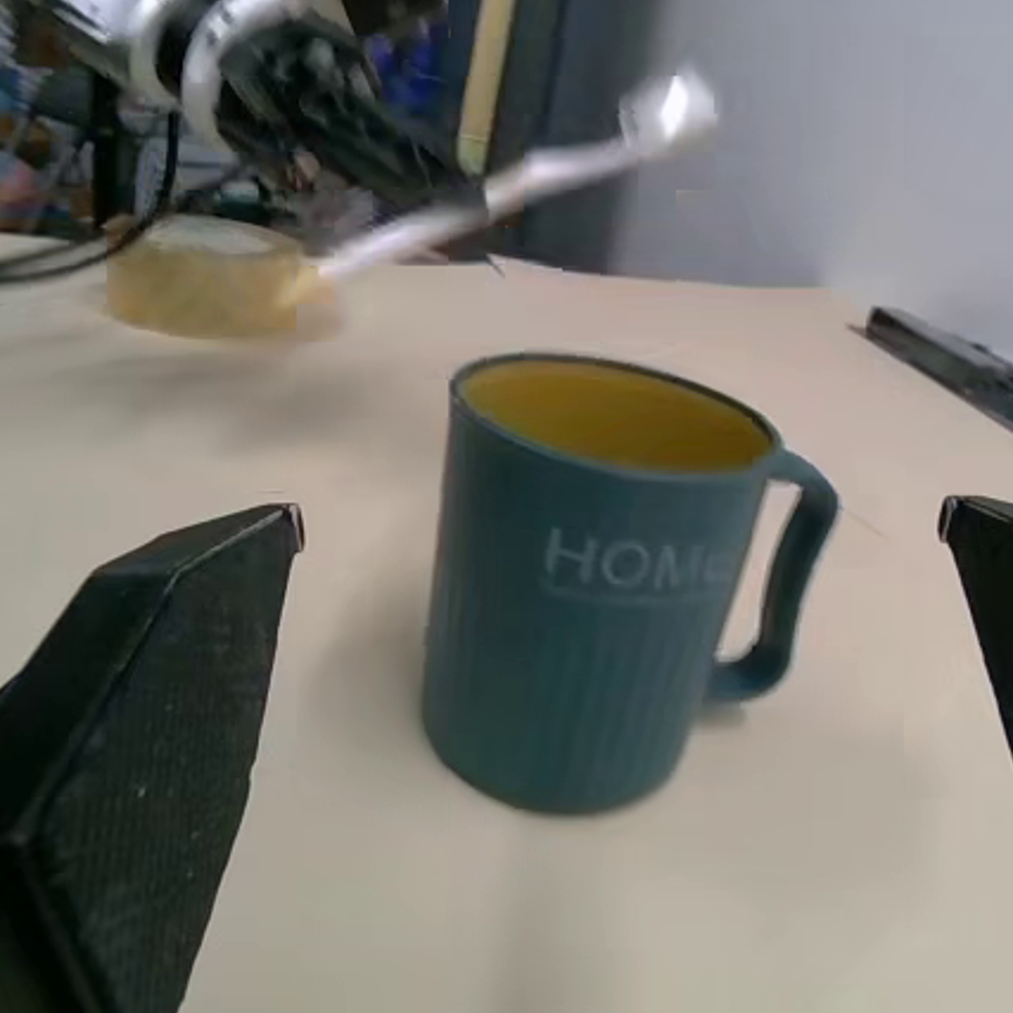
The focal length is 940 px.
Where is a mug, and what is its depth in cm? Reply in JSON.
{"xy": [603, 480], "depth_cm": 18.5}
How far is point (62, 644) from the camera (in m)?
0.066
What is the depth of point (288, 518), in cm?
9.9
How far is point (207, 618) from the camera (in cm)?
7.7
